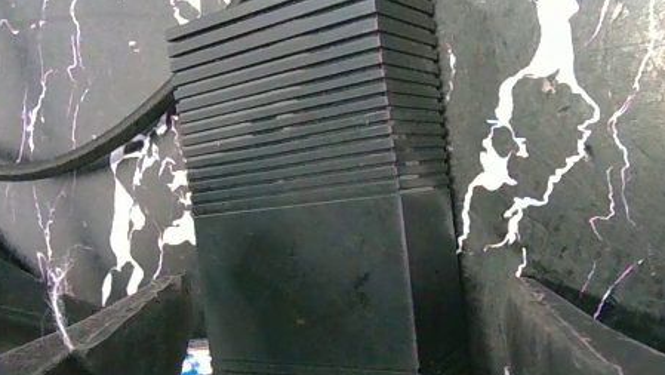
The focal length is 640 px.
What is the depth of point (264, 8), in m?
0.151
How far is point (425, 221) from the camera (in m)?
0.146
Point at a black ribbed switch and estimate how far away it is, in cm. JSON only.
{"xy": [304, 68], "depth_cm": 14.8}
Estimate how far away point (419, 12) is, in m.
0.152
